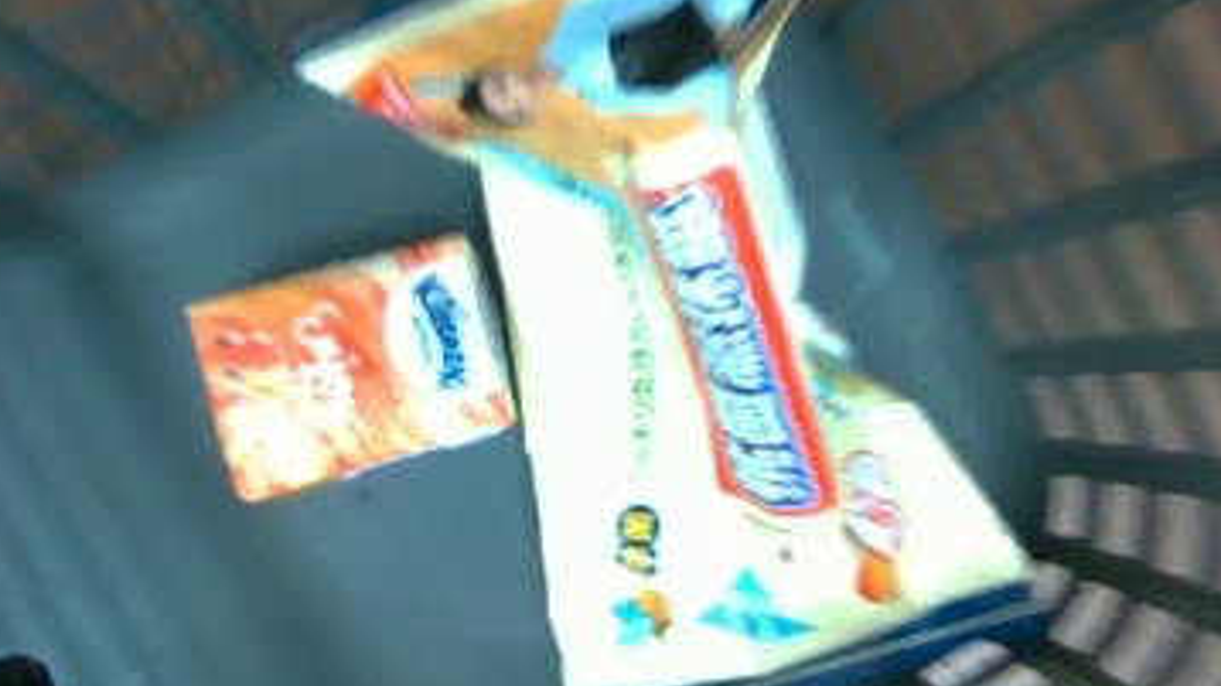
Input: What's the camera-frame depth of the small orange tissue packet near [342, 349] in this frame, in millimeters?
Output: The depth is 287mm.
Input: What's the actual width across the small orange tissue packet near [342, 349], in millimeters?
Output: Maybe 52mm.
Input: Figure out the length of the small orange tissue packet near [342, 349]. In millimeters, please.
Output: I make the small orange tissue packet near [342, 349] about 75mm.
